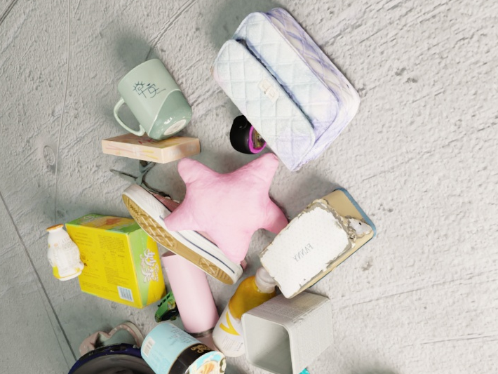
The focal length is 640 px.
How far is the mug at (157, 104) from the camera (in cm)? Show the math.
Edges: (129, 71), (173, 135)
Real size across the view ≈ 12.5 cm
Size in pixels = sqrt((173 - 129)^2 + (135 - 71)^2) = 78 px
Depth = focal length * real size / size in pixels = 640 * 12.5 / 78 = 102.6 cm
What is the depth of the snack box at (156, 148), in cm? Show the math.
Edges: (101, 146), (201, 150)
Real size across the view ≈ 16.6 cm
Size in pixels = sqrt((201 - 101)^2 + (150 - 146)^2) = 100 px
Depth = focal length * real size / size in pixels = 640 * 16.6 / 100 = 106.2 cm
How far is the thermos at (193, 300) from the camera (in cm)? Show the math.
Edges: (178, 255), (209, 346)
Real size across the view ≈ 17.3 cm
Size in pixels = sqrt((209 - 178)^2 + (346 - 255)^2) = 96 px
Depth = focal length * real size / size in pixels = 640 * 17.3 / 96 = 115.3 cm
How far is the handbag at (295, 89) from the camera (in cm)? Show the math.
Edges: (237, 27), (334, 139)
Real size across the view ≈ 19.6 cm
Size in pixels = sqrt((334 - 237)^2 + (139 - 27)^2) = 148 px
Depth = focal length * real size / size in pixels = 640 * 19.6 / 148 = 84.8 cm
